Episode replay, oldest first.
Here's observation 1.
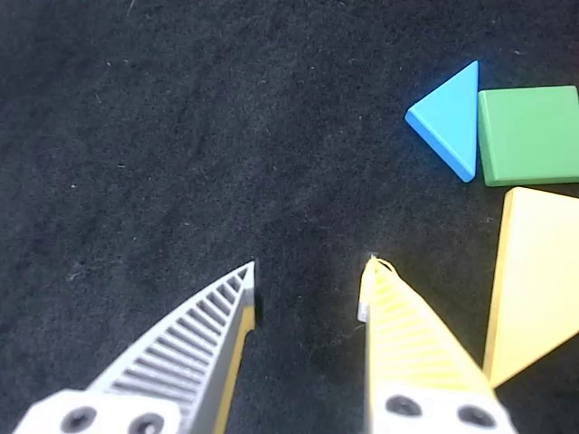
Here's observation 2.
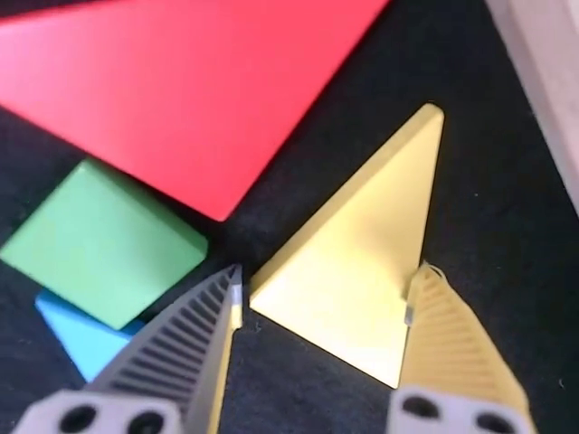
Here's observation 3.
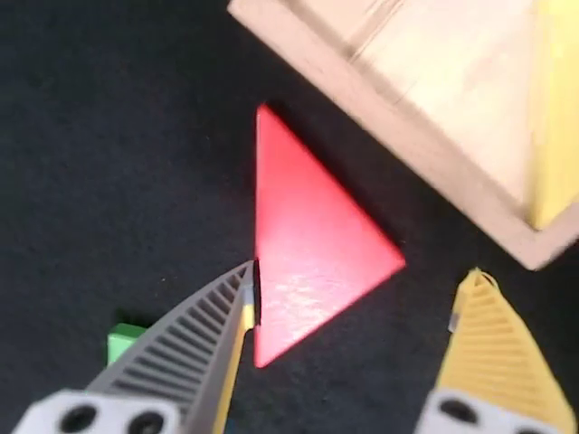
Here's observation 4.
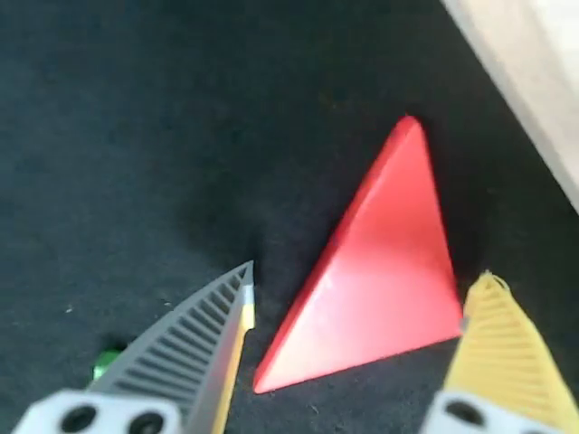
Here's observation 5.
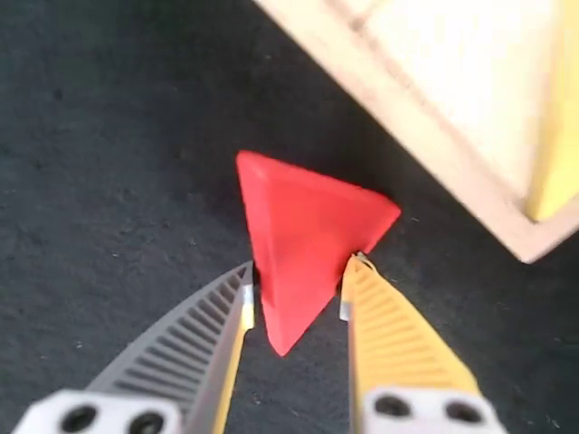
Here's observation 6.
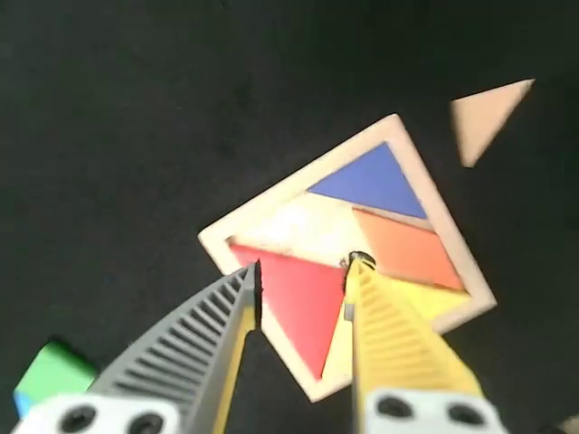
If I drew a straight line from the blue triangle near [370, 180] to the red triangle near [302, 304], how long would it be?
0.078 m
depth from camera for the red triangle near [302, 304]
0.230 m
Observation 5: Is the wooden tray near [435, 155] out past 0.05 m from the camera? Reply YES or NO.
YES
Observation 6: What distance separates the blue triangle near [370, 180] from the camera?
0.210 m
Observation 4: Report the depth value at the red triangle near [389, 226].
0.112 m
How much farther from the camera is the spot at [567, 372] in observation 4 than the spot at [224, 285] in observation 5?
0.027 m
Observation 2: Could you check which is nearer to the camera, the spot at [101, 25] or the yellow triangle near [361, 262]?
The spot at [101, 25]
